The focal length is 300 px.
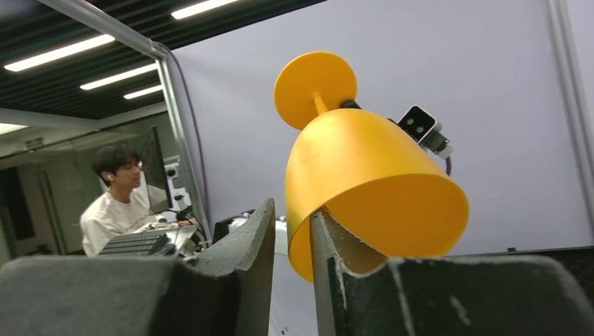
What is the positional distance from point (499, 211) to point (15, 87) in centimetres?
447.9

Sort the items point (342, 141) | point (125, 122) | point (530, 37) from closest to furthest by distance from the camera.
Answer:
point (342, 141) → point (530, 37) → point (125, 122)

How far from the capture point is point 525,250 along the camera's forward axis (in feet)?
2.341

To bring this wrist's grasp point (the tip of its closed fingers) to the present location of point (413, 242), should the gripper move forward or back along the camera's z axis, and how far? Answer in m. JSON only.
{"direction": "forward", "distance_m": 0.048}

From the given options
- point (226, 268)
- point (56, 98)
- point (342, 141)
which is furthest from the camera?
point (56, 98)

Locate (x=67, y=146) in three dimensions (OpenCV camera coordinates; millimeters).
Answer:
(-3183, -313, 4190)

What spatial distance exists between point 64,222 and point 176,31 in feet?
10.238

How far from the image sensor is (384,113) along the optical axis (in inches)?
32.05

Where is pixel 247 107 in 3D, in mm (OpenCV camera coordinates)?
(-137, -176, 866)

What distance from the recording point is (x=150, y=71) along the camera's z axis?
11.888 feet

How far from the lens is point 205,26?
273.9 cm

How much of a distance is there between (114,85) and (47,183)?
5.586 ft

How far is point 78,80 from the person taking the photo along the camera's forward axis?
3.444 meters

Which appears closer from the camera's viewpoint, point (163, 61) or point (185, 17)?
point (163, 61)

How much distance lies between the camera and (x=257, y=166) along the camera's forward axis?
0.876 meters

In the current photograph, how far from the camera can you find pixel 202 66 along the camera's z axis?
0.875 m

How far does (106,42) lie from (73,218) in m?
2.537

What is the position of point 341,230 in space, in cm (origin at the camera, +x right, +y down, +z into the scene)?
(1.5, 2.0, 10.0)

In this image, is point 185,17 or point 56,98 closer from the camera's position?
point 185,17

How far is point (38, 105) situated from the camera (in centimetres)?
380.4

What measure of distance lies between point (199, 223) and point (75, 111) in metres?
4.475

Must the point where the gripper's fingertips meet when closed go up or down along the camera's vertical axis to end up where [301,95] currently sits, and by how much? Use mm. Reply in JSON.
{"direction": "up", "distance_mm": 83}

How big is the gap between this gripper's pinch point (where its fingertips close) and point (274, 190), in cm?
72.9

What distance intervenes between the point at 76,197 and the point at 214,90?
14.060 ft

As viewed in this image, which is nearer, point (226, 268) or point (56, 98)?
point (226, 268)

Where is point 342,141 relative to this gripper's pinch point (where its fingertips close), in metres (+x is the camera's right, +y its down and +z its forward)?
(0.028, -0.032, 0.019)

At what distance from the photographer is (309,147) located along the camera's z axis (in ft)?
0.597
